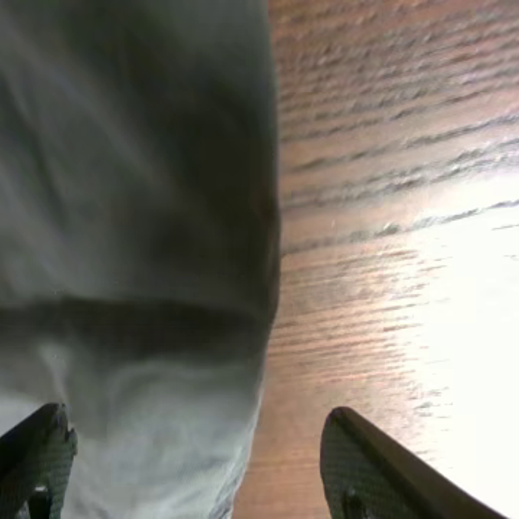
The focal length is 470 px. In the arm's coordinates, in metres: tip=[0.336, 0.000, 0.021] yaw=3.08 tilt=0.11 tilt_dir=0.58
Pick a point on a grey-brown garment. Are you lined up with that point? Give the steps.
Grey-brown garment: pixel (7, 229)
Where the gripper would land: (203, 348)
Offset right in the image ≈ -0.047 m
Offset up in the image ≈ 0.030 m
Image right, in the arm's axes = (cos(yaw), sin(yaw)) = (cos(3.08), sin(3.08)) = (-0.998, 0.062)
Image up, in the arm's axes = (-sin(yaw), cos(yaw)) = (-0.062, -0.998)
Move = offset right × image right + offset up × image up = -0.047 × (-0.998, 0.062) + 0.030 × (-0.062, -0.998) = (0.045, -0.033) m
Goal = tip + move = (0.336, 0.000) + (0.045, -0.033) = (0.381, -0.033) m
Length of the move = √(0.045² + (-0.033)²) = 0.056 m
Lined up (within 0.02 m)? 0.056 ≥ 0.02, so no
